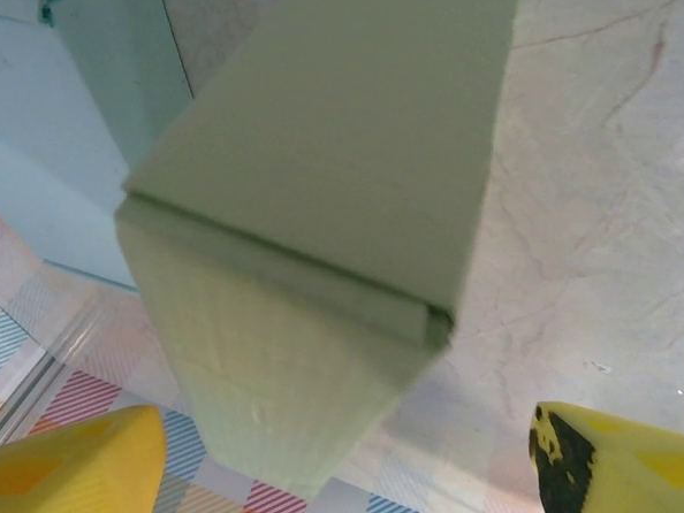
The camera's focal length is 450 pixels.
The estimated depth of point x=515, y=227 from the camera is 0.169 meters.
The distance separating point x=615, y=216 and point x=644, y=337 is roughly 0.074 meters.
Behind point x=359, y=462, at a greater camera distance, sits point x=194, y=507, by 0.131 meters.
Point x=644, y=337 sits 0.192 meters from the camera.
The camera is separated from point x=109, y=350 by 0.524 meters.
